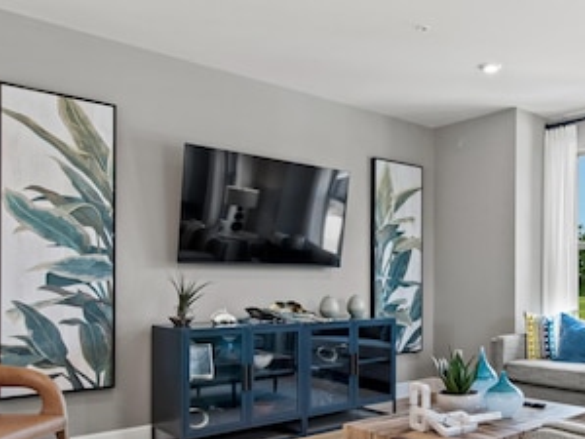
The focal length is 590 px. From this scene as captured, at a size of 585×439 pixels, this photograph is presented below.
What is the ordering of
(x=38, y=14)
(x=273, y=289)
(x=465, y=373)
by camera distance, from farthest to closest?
(x=273, y=289)
(x=38, y=14)
(x=465, y=373)

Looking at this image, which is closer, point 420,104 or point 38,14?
point 38,14

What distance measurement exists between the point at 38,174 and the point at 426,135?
11.4 feet

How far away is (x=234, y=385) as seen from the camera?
3943 millimetres

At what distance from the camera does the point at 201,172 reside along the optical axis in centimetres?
432

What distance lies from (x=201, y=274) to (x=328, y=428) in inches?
57.5

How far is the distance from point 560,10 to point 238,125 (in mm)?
2406

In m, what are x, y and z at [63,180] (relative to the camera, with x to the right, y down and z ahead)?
(-1.32, -0.20, 3.91)

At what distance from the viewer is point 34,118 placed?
387cm

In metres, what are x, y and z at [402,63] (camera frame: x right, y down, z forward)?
(0.80, -1.09, 4.26)

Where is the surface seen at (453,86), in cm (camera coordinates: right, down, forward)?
(129, -104, 467)

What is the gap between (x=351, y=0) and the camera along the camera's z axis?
3413 millimetres

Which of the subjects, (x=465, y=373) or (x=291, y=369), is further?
(x=291, y=369)

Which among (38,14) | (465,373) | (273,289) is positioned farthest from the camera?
(273,289)

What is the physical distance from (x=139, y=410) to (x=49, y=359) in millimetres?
662

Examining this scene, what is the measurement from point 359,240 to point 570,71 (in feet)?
7.18

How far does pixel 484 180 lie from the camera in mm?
5318

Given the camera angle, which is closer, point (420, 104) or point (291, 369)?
point (291, 369)

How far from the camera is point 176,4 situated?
12.0ft

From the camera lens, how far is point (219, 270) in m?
4.47

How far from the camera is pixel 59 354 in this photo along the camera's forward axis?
3.77 meters

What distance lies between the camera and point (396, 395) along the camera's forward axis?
4976mm

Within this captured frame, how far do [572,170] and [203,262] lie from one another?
3263mm
